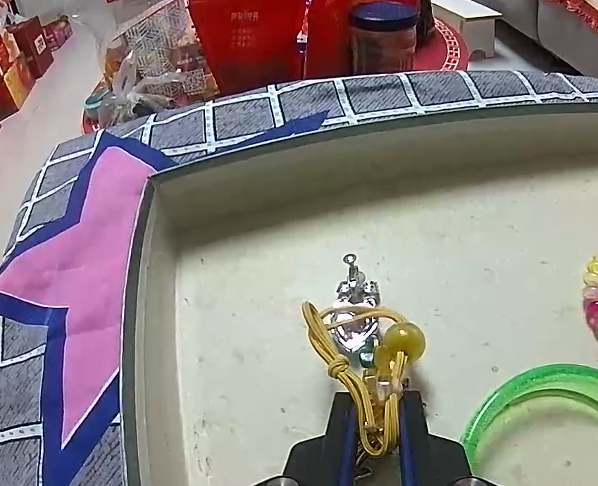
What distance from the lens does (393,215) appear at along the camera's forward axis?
191mm

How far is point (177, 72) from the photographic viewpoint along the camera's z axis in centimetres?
61.3

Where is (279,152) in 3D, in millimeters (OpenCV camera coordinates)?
(-9, -39, 187)

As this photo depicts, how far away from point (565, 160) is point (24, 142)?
1.991 m

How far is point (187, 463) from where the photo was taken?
132 mm

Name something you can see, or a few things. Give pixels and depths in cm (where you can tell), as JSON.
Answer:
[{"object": "green bangle", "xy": [572, 411]}, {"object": "silver pendant", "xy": [356, 298], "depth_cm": 15.8}, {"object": "cream tray", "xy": [446, 207], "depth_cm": 19.1}, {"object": "pink star", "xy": [72, 270], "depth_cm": 20.3}, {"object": "amber bead", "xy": [406, 340], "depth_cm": 12.4}]

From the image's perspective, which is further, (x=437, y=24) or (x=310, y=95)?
(x=437, y=24)

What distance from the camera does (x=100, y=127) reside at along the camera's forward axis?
0.625 m

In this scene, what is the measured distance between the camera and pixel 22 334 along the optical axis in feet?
0.602

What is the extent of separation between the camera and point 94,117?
72.7 cm

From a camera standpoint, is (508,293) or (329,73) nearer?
(508,293)

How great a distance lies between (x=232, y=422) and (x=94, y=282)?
0.104 metres

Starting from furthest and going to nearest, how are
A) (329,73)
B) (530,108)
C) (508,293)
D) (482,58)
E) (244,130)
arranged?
(482,58), (329,73), (244,130), (530,108), (508,293)

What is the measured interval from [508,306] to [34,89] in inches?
104.21

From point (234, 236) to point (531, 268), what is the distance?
0.131 meters

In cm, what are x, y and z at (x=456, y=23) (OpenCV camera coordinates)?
(52.3, -81.1, 135.4)

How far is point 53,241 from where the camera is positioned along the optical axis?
219mm

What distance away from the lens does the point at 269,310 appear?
16.9 cm
